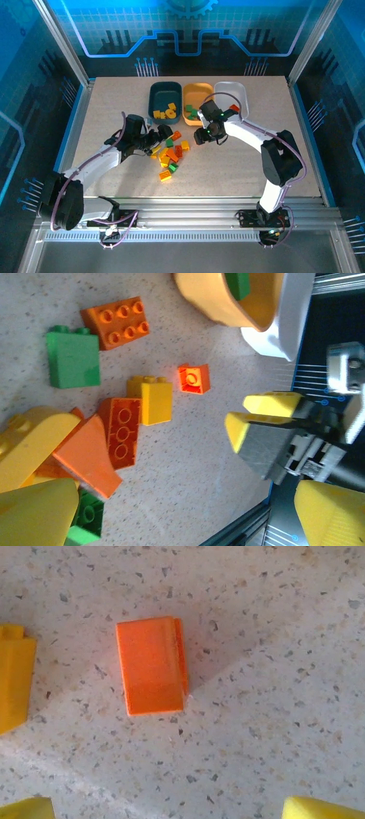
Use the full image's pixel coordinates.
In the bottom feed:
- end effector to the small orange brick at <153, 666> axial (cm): 4.4
